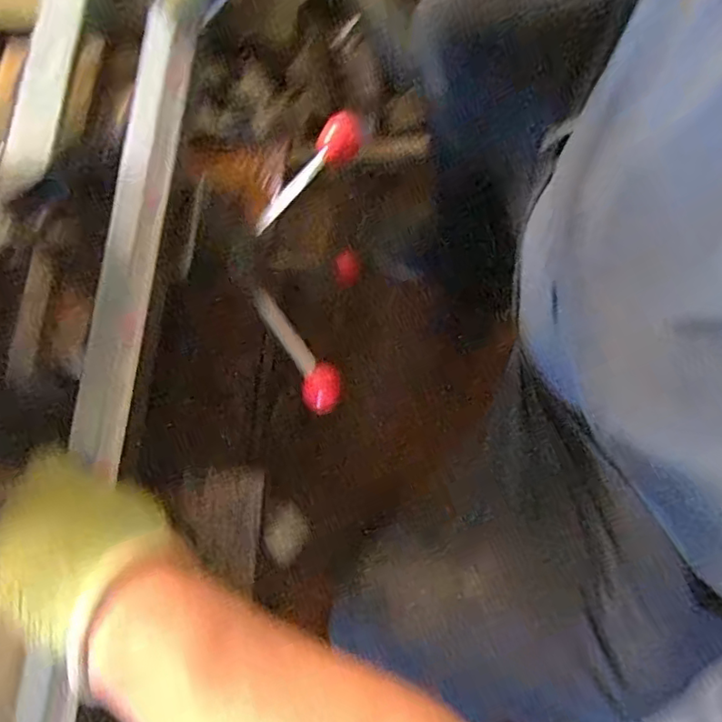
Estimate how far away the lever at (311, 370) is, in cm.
53.7
